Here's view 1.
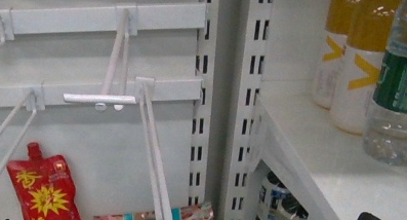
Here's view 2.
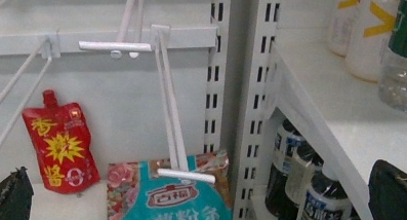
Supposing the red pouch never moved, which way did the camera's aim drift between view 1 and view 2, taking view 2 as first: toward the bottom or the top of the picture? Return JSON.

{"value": "the top"}

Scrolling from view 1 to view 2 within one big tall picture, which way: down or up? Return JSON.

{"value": "down"}

